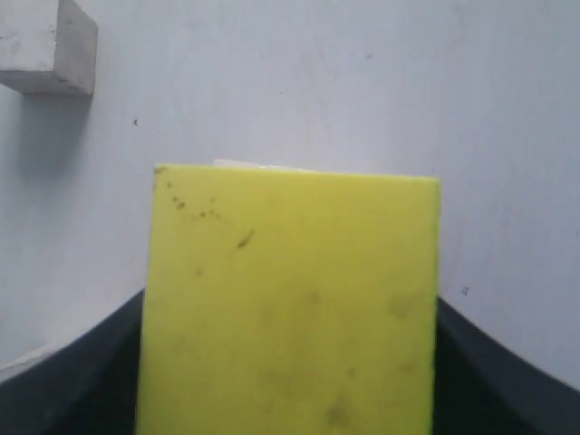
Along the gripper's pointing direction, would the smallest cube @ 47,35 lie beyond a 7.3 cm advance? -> yes
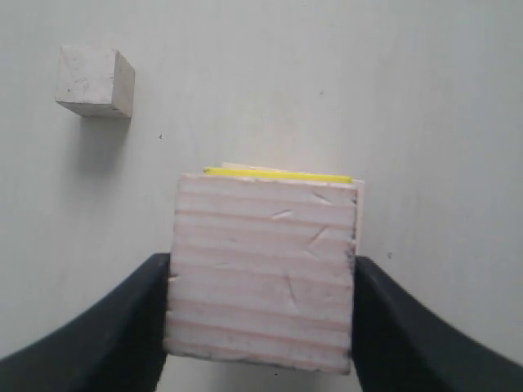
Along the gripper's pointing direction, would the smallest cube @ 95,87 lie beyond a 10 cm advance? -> yes
